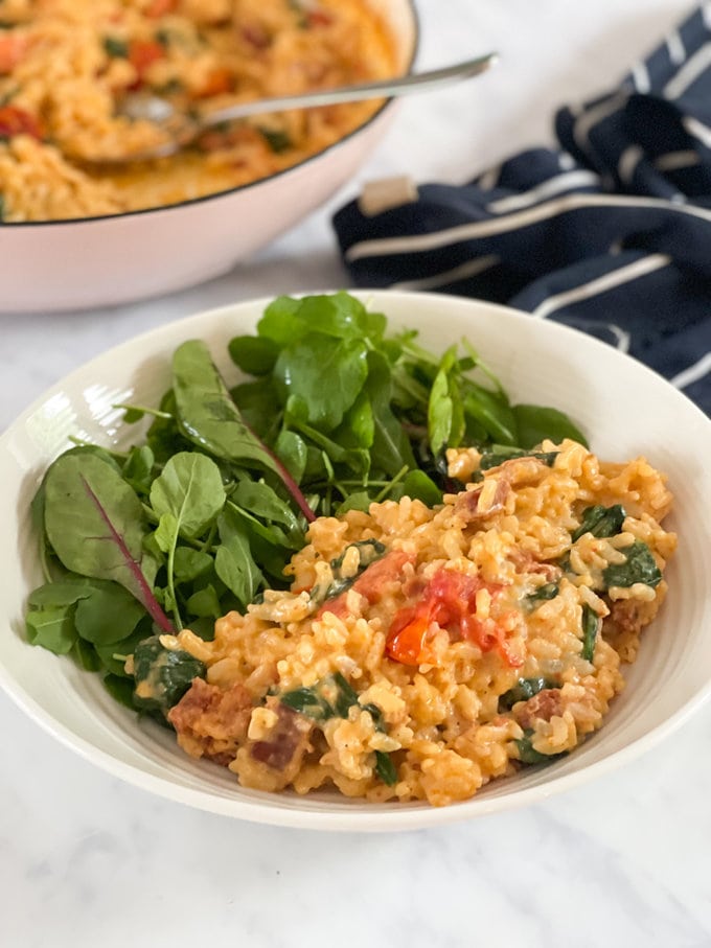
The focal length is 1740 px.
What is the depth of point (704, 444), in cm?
58.3
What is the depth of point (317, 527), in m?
0.574
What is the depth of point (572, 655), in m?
0.540
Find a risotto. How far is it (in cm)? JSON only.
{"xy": [438, 632], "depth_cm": 53.0}
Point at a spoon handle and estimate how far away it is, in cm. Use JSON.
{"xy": [356, 92], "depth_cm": 73.8}
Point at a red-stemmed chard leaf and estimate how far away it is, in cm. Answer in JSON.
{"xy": [221, 417], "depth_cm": 60.8}
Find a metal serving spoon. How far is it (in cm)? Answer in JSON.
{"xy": [308, 99], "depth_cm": 75.1}
